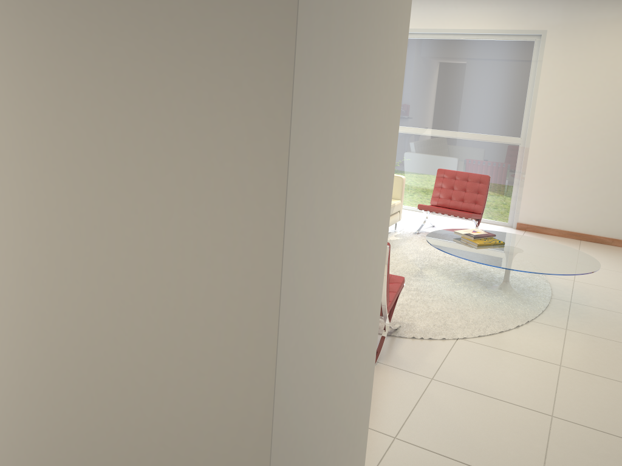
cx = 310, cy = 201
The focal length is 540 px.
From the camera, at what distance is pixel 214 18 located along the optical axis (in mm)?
1375

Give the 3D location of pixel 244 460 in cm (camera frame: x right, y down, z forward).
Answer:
(-19, 75, 155)

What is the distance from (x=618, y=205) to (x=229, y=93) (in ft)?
22.9

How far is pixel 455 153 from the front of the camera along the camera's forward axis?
7.91 m

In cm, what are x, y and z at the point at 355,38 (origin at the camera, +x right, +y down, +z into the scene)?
(13, -47, 157)

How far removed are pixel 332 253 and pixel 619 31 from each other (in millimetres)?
6668

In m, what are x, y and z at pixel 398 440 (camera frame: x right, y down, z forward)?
(0.45, 1.23, 2.76)

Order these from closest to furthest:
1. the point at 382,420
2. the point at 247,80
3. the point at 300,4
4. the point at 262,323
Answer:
the point at 300,4 < the point at 247,80 < the point at 262,323 < the point at 382,420

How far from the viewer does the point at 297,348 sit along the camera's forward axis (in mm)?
1544

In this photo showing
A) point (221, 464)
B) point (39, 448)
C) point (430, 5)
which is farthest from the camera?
point (430, 5)

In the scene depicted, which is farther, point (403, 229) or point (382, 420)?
point (403, 229)

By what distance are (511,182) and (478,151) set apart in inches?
24.9

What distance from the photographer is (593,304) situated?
4885 millimetres

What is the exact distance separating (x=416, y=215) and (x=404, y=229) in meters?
0.97

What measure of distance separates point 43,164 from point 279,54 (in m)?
0.96

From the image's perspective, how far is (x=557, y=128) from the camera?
23.5 feet

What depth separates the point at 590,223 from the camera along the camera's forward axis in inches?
281

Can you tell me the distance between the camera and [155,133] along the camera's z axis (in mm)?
1527

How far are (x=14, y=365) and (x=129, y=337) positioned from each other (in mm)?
664

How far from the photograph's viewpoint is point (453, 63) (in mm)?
7740

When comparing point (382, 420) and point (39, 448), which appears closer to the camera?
point (39, 448)

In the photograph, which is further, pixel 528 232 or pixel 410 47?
pixel 410 47

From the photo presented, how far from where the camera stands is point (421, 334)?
400 cm
